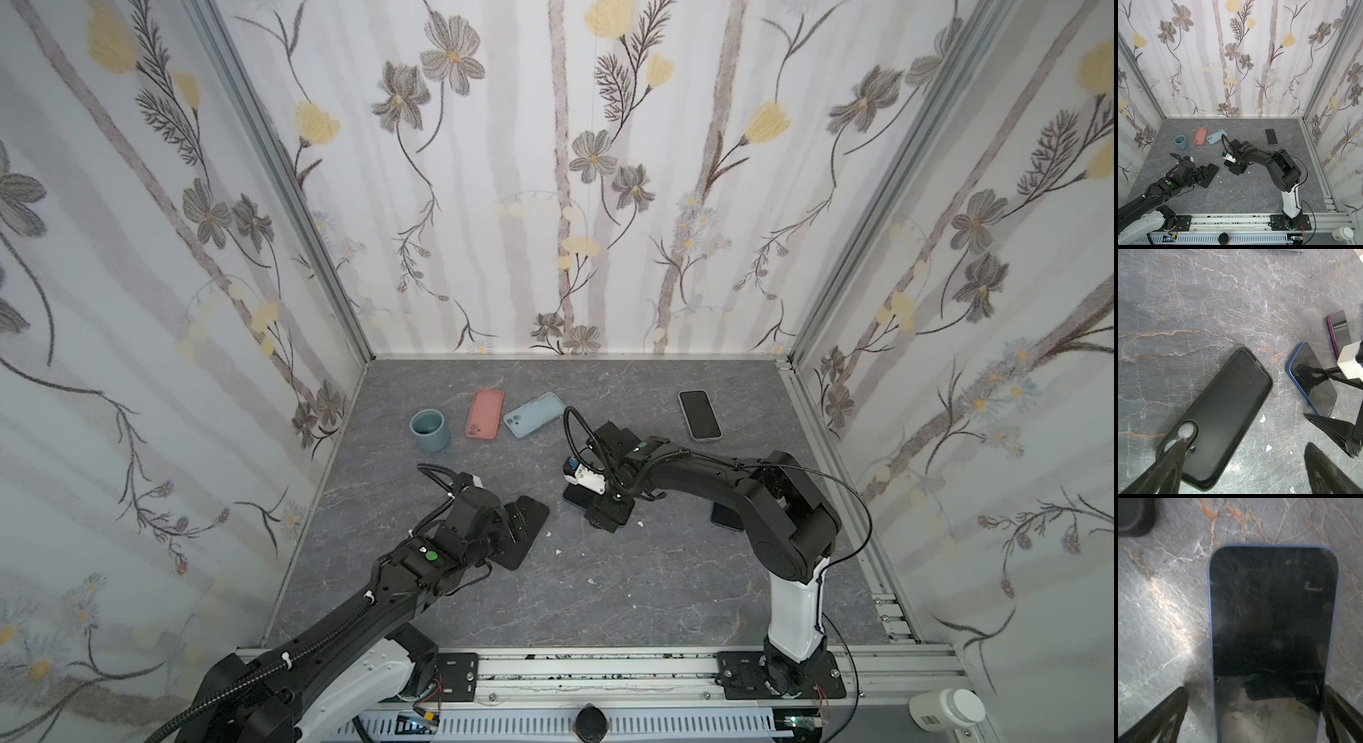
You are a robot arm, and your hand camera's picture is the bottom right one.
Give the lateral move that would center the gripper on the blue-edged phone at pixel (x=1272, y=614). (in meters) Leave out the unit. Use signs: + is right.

+0.013

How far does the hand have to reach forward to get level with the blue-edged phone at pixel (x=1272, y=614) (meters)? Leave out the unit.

0.011

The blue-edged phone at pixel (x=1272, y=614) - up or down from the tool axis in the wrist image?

up

